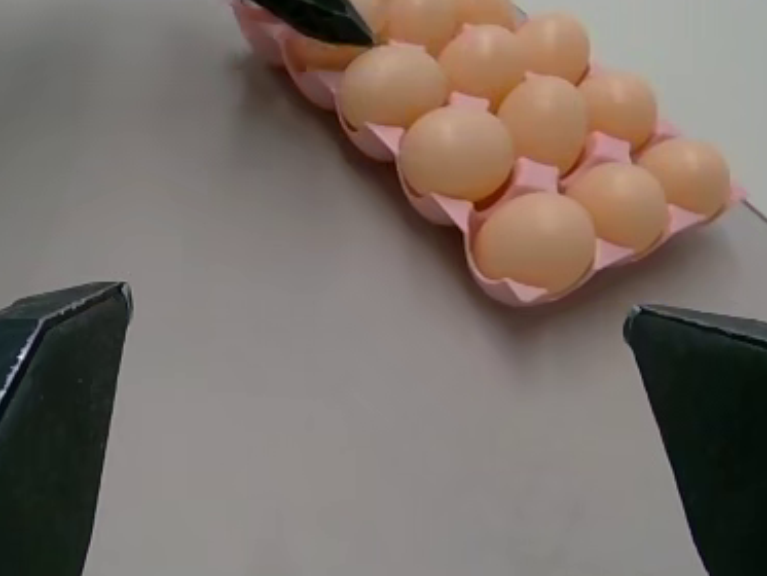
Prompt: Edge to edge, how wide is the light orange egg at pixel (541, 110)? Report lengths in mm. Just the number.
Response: 36

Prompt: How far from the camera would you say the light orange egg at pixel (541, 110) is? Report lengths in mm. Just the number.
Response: 333

